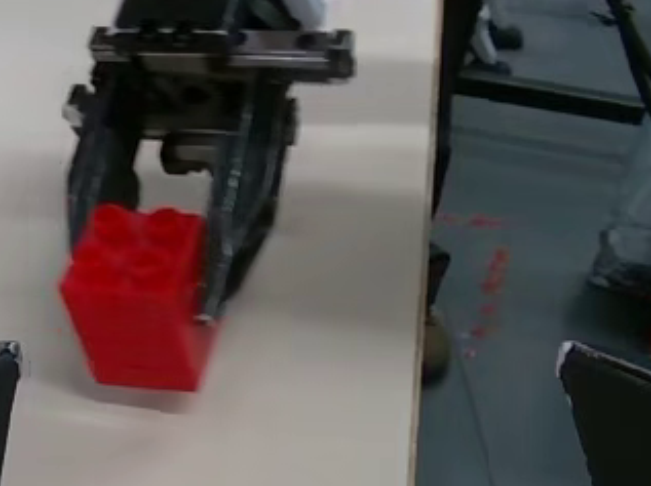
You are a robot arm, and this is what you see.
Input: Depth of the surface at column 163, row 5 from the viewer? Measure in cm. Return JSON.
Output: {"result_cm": 24.2}
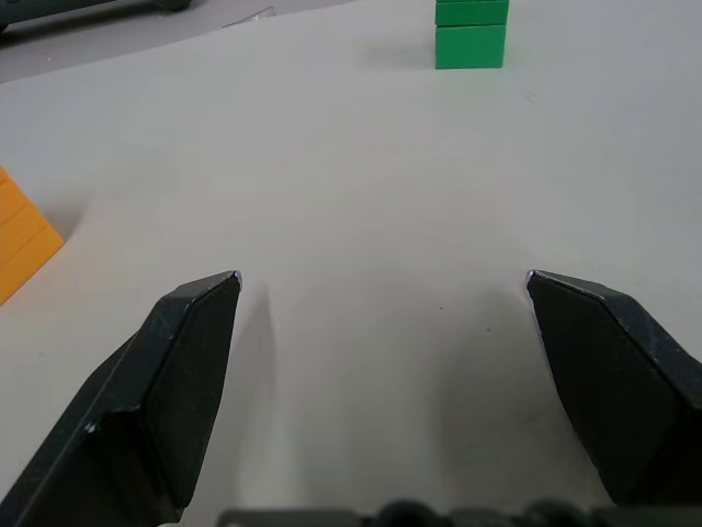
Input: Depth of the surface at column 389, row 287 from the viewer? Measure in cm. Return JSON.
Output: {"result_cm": 11.8}
